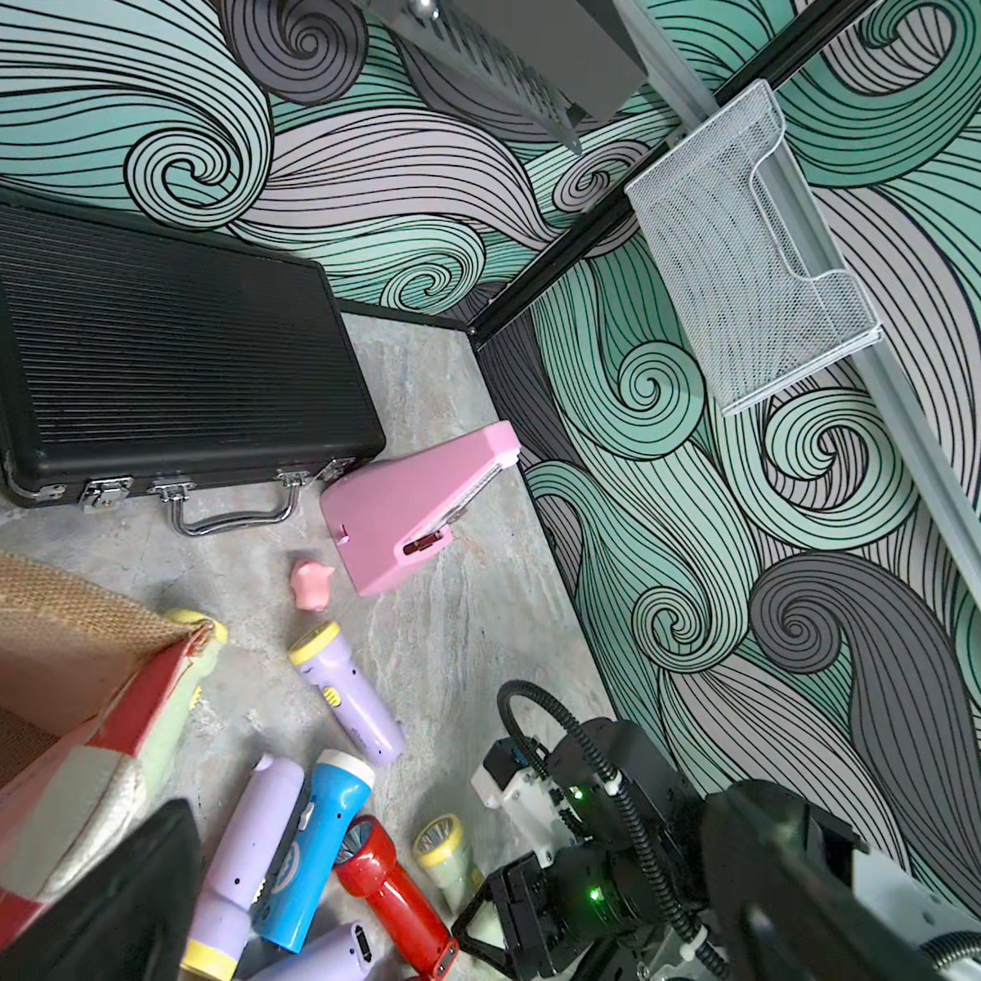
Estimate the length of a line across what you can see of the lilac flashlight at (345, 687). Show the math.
Real size ≈ 12.5 cm
Endpoints: (307, 633), (396, 759)
Size in pixels = √((396 - 307)² + (759 - 633)²) = 154 px
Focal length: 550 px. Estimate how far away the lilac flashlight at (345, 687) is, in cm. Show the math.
Depth = focal length × real size / size in pixels = 550 × 12.5 / 154 = 44.6 cm
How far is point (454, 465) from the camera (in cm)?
45.2
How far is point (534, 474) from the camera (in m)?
0.870
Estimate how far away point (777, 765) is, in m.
0.683
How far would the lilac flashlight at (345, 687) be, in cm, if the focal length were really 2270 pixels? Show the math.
Depth = focal length × real size / size in pixels = 2270 × 12.5 / 154 = 184.3 cm
